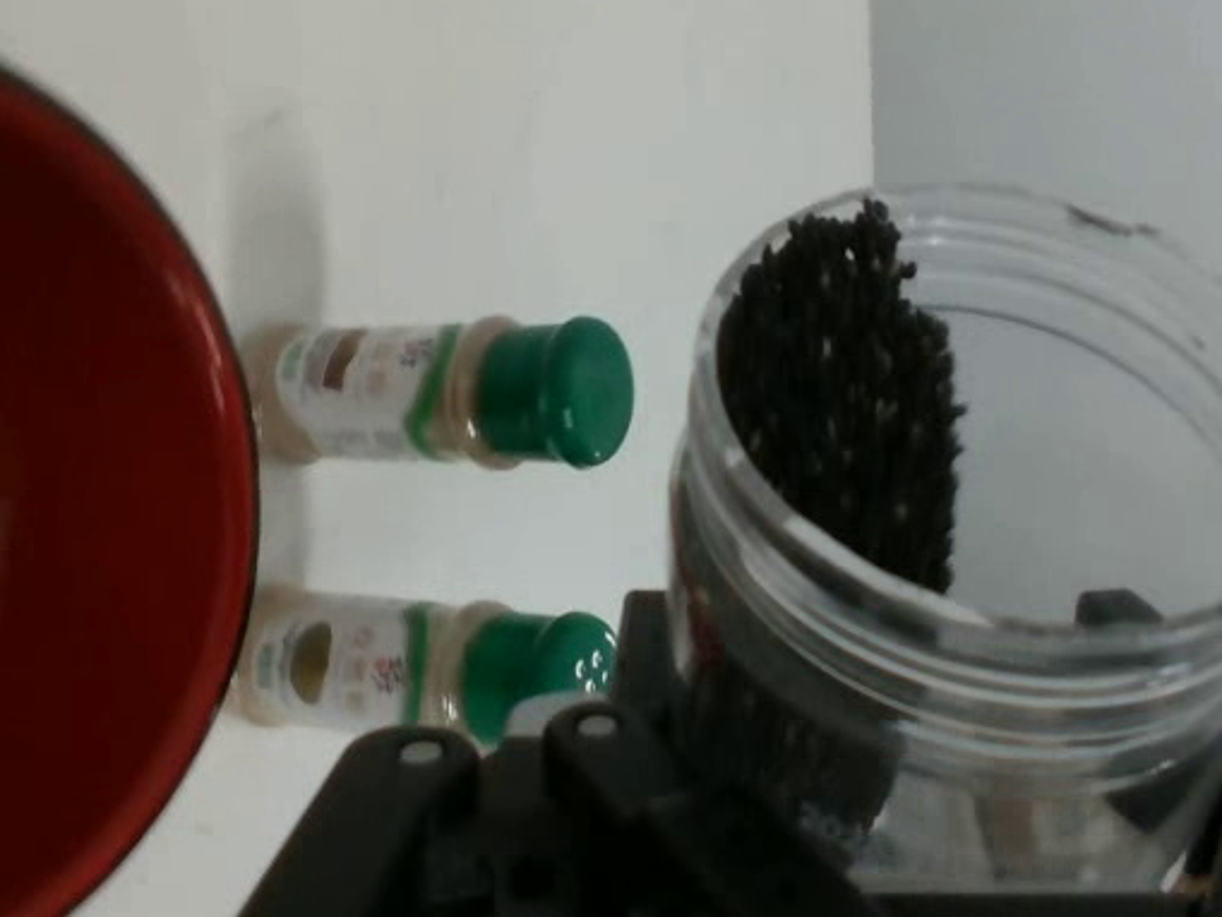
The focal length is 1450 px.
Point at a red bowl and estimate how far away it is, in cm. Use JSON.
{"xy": [54, 718], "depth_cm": 29.0}
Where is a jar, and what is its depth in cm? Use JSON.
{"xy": [975, 735], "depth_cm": 14.0}
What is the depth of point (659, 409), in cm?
59.2
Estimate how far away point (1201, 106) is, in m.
0.869
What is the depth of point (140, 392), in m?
0.296
